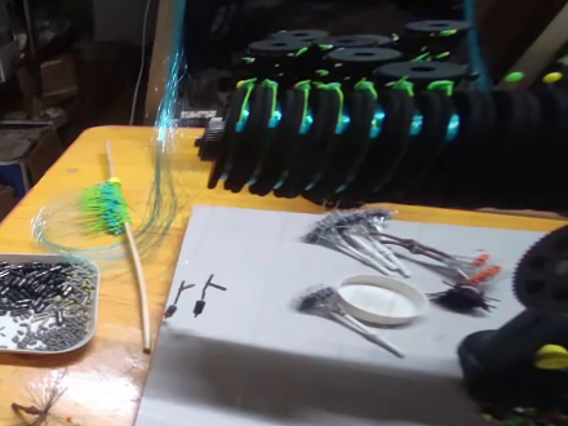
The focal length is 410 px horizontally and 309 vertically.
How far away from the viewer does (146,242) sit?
414 millimetres

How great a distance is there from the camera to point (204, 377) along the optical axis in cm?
26.2

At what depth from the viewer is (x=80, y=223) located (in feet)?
1.353

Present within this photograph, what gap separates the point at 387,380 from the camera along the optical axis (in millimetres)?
309

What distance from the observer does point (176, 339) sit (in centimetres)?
28.5

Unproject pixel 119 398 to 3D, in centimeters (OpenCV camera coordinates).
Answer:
(-8.3, 15.5, 24.2)

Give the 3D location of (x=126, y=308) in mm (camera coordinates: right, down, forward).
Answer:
(-103, 95, 322)

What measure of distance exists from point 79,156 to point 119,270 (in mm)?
293

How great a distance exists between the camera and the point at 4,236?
0.360 meters

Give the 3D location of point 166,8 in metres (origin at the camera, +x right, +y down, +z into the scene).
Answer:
(-0.145, -0.349, 0.625)

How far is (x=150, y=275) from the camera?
0.356 metres

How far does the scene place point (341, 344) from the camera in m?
0.327

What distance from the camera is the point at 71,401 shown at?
8.82 inches
